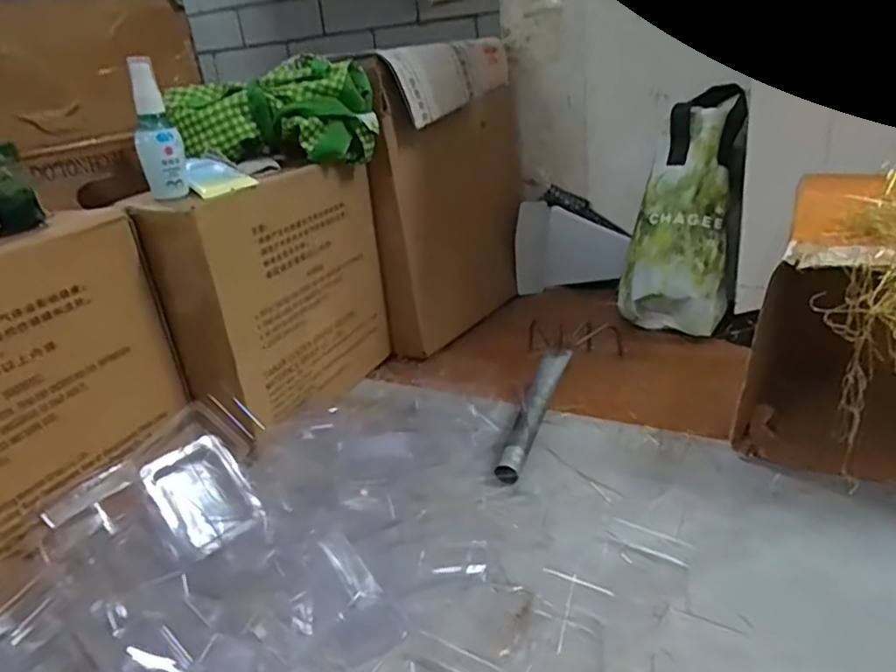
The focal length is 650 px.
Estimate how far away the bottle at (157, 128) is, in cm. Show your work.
Endpoints: (136, 55), (173, 200)
Actual size ≈ 13.6 cm
Size in pixels = sqrt((173 - 136)^2 + (200 - 55)^2) = 150 px
Depth = focal length * actual size / size in pixels = 650 * 13.6 / 150 = 58.9 cm
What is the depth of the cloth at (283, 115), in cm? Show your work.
Endpoints: (166, 110), (373, 110)
Actual size ≈ 22.8 cm
Size in pixels = 373 - 166 = 207 px
Depth = focal length * actual size / size in pixels = 650 * 22.8 / 207 = 71.6 cm
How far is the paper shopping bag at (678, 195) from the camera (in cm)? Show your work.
Endpoints: (722, 84), (684, 334)
Actual size ≈ 33.6 cm
Size in pixels = sqrt((722 - 684)^2 + (334 - 84)^2) = 253 px
Depth = focal length * actual size / size in pixels = 650 * 33.6 / 253 = 86.3 cm
